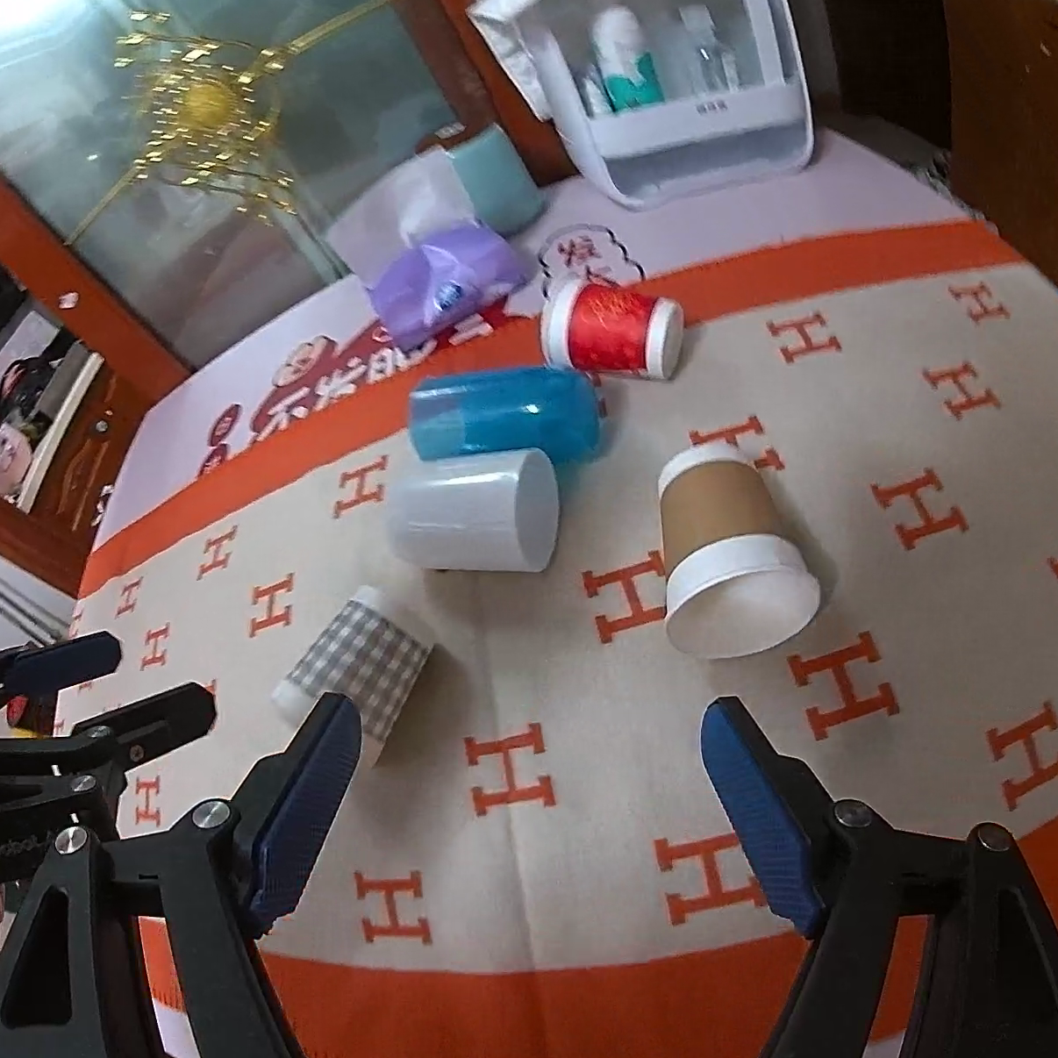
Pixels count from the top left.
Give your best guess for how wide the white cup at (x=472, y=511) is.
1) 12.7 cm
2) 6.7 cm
2
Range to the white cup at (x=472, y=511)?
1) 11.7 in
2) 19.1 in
1
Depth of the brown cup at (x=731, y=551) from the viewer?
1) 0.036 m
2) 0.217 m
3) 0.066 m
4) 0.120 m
2
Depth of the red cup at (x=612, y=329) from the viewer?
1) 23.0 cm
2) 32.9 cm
2
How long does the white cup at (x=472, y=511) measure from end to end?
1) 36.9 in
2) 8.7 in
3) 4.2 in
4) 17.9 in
3
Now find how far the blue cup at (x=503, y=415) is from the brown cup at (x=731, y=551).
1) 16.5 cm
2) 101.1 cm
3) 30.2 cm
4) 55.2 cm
1
